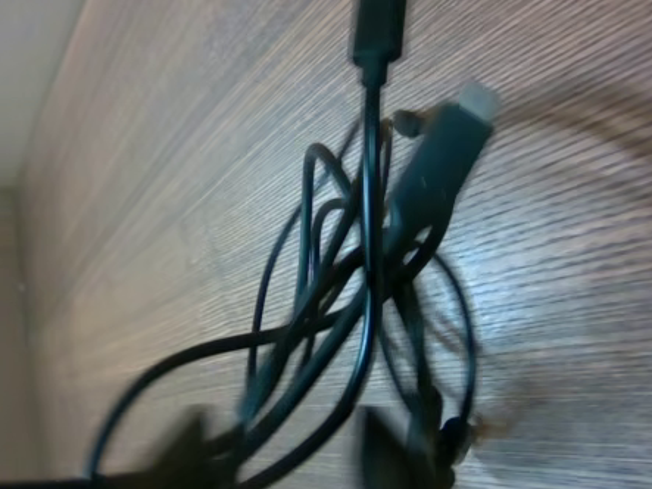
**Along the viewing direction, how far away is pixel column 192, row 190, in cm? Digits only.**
32.0

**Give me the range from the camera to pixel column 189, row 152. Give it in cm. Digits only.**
32.2

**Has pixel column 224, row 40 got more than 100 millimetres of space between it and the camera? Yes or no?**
yes

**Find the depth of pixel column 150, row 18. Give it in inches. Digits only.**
14.2

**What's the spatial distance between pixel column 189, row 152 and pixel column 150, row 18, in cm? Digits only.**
12.5

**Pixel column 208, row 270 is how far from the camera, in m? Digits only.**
0.309

